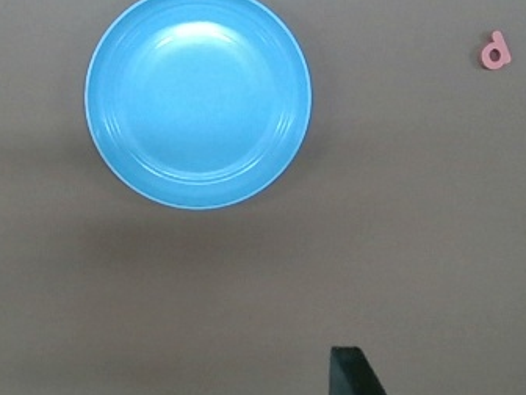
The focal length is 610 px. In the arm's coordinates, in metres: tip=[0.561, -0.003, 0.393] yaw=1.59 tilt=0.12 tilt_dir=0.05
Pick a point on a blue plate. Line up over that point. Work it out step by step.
Blue plate: pixel (198, 85)
Where the gripper would land: (177, 108)
Error right in the picture ≈ 0.018 m
Error up in the picture ≈ 0.022 m
Picture right, in the arm's axes = (cos(yaw), sin(yaw)) = (cos(1.59), sin(1.59)) = (-0.019, 1.000)
Picture up, in the arm's axes = (-sin(yaw), cos(yaw)) = (-1.000, -0.019)
Move = error right × picture right + error up × picture up = 0.018 × (-0.019, 1.000) + 0.022 × (-1.000, -0.019) = (-0.022, 0.018) m
Goal = tip + move = (0.561, -0.003) + (-0.022, 0.018) = (0.539, 0.015) m
Distance to move = √((-0.022)² + 0.018²) = 0.028 m
Already lined up (within 0.02 m)? 0.028 ≥ 0.02, so no
